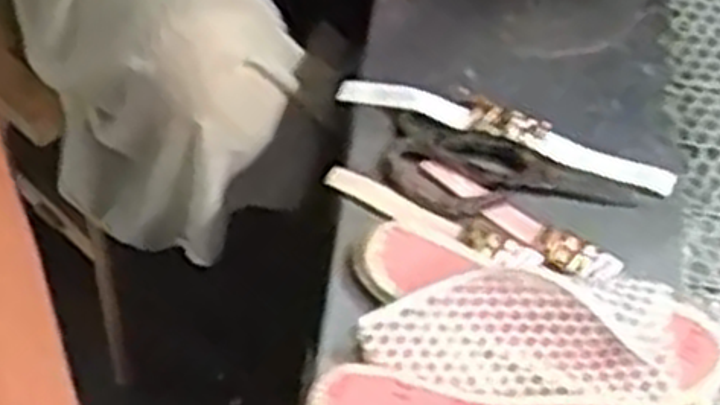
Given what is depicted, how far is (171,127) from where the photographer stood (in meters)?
0.93

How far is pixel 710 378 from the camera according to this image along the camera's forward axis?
28.64 inches

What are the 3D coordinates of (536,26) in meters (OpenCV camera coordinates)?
(0.152, -0.151, 0.958)

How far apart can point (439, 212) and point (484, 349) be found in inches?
4.49

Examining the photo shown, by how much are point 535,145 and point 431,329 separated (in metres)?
0.19

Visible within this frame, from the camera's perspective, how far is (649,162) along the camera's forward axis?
850 millimetres

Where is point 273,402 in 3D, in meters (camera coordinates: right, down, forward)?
(-0.114, 0.260, 1.474)

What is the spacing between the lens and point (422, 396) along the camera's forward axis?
0.71 m

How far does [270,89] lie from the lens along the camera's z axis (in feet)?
3.06

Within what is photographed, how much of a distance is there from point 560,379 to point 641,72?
308mm

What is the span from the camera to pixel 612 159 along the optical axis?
2.758 ft

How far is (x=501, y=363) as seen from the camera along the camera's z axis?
734mm

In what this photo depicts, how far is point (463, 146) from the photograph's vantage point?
83.7 cm

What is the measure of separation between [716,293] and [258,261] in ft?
2.42

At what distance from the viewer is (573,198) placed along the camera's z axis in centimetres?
82.5

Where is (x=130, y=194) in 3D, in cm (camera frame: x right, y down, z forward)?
(-21.7, -0.8, 105.2)

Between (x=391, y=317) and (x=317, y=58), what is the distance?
0.32 m

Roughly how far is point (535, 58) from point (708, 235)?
20.9 cm
